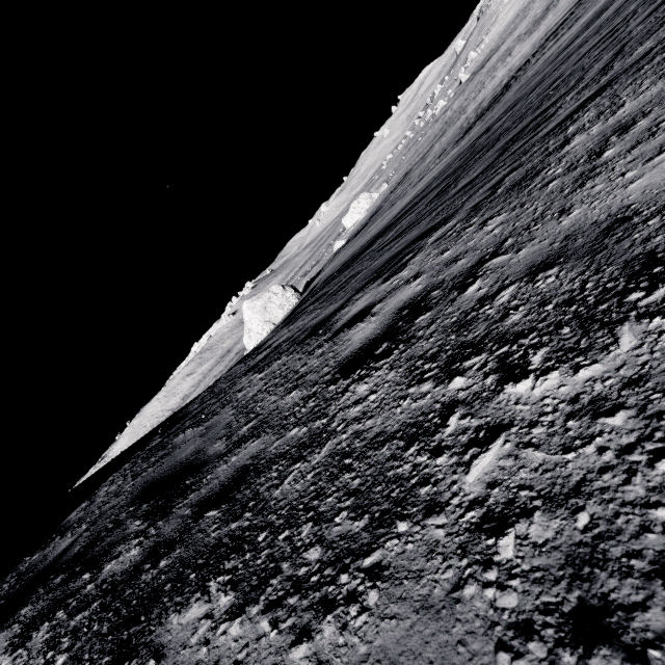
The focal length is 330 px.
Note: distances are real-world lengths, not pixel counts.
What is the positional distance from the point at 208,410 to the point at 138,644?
167 inches

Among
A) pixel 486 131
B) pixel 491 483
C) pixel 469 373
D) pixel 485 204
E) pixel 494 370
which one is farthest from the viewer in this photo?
pixel 486 131

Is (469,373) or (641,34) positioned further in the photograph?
(641,34)

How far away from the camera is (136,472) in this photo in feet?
15.6

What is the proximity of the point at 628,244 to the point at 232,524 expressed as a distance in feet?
7.39

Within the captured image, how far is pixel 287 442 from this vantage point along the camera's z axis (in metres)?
2.24

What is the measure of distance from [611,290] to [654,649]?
42.8 inches

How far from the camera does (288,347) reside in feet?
16.4

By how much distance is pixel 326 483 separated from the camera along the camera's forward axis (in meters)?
1.53

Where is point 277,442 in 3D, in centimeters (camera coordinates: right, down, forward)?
(-39, 77, 235)

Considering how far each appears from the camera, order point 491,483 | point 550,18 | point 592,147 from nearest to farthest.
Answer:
point 491,483, point 592,147, point 550,18

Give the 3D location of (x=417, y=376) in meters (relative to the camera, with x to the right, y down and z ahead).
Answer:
(0.44, 0.23, 1.73)

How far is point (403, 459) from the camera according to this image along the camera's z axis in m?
1.31

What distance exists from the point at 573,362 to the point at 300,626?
1183mm

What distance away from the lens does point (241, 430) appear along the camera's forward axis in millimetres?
3189

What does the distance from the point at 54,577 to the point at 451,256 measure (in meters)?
4.47

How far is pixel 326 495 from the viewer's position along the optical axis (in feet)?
4.78

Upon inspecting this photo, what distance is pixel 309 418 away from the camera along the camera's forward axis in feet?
7.59

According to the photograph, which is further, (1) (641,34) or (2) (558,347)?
(1) (641,34)

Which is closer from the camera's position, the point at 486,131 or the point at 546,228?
the point at 546,228

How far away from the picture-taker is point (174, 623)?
1356 mm

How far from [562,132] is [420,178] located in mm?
22454

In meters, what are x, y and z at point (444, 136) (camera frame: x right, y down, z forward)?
(11.41, -20.01, 33.97)
